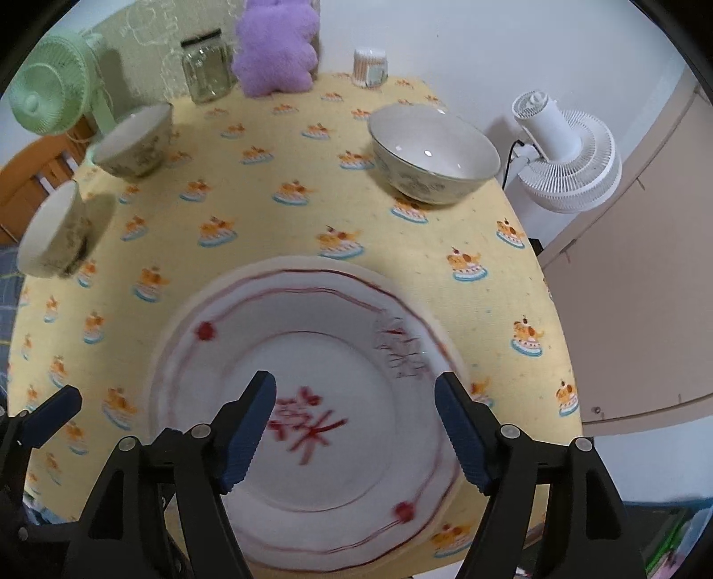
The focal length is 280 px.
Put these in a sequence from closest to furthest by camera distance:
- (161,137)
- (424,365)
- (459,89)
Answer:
(424,365) → (161,137) → (459,89)

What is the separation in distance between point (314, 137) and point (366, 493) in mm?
356

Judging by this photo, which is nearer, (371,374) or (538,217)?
(371,374)

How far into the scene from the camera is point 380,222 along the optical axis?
0.242 metres

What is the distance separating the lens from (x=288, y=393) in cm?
15.6

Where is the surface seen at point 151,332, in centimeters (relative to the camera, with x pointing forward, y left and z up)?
(18.4, 17.0, -2.2)

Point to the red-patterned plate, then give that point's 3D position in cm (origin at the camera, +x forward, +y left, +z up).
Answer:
(321, 356), at (16.4, 2.0, -3.1)

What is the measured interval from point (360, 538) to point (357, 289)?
5.66 inches

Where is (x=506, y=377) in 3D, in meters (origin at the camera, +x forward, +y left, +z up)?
(0.195, -0.124, -0.059)

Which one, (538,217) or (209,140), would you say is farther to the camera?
(538,217)

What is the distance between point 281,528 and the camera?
113 mm

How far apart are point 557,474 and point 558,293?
130.3 centimetres

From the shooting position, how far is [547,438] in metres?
0.175

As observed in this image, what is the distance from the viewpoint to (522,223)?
0.978 m

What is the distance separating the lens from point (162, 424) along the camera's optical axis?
11.9 centimetres

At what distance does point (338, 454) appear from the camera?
0.475ft

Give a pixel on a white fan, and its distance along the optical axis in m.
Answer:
[566, 156], 0.379 m

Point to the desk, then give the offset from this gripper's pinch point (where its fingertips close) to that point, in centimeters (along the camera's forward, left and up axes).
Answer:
(268, 223), offset (10.3, 7.9, 11.0)

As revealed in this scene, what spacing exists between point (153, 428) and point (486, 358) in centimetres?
24.1

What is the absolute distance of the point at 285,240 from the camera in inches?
8.90
